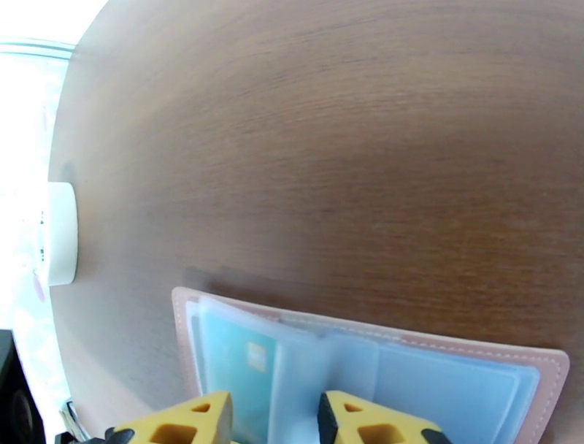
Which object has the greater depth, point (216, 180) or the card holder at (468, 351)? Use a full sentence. In terms of distance to the camera, between point (216, 180) and the card holder at (468, 351) the larger belongs to point (216, 180).
